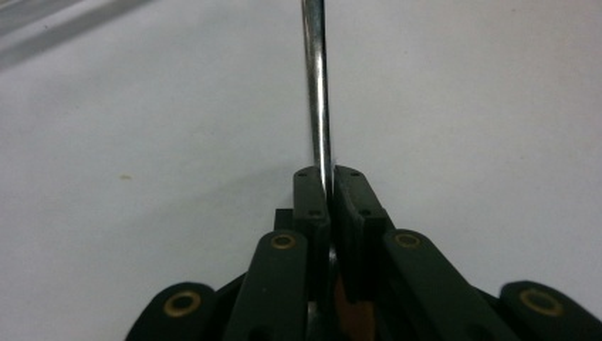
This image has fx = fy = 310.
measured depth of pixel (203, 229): 10.6 cm
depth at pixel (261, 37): 12.2 cm
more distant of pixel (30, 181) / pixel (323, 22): Pixel (323, 22)
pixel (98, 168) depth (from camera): 10.8 cm
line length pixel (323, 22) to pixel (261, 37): 2.6 cm
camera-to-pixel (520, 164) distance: 12.1 cm
